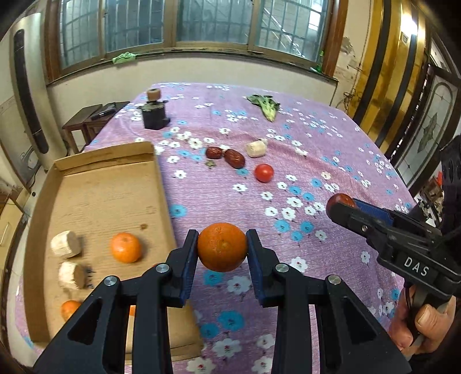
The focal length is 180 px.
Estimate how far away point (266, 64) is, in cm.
106.1
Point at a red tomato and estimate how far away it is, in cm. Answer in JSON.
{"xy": [264, 173], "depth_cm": 27.6}
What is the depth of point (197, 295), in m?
0.17
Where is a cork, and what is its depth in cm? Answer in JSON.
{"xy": [154, 95], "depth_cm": 33.2}
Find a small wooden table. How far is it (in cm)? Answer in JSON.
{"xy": [91, 123], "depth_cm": 99.1}
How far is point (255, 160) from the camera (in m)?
0.33
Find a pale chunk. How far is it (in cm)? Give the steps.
Position in the image: (255, 150)
Edges: (246, 151), (266, 146)
Apparent span = √((266 − 246)² + (151 − 146)²) = 21 px
Physical span ≈ 4.0 cm
Distance = focal length × physical span ÷ apparent span = 180 × 4.0 ÷ 21 = 34.3 cm
